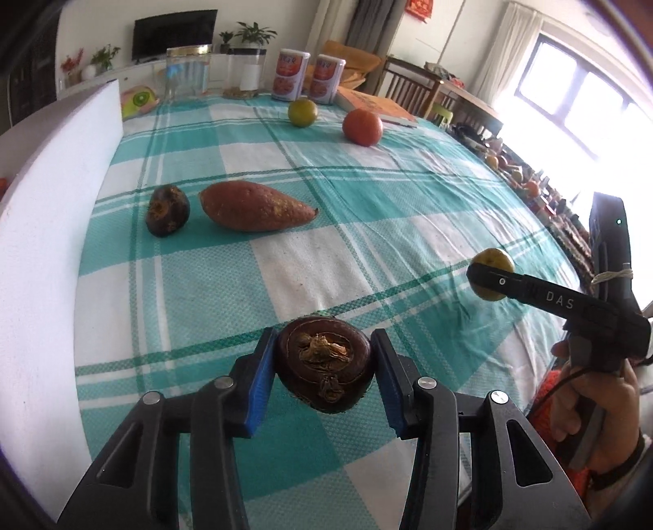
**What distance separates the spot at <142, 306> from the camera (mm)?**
137 millimetres

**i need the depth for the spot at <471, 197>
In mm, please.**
381 millimetres

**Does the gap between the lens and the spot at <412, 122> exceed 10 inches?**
yes

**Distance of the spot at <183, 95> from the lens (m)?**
0.345 metres

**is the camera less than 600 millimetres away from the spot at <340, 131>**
yes

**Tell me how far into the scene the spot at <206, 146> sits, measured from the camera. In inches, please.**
10.6 inches

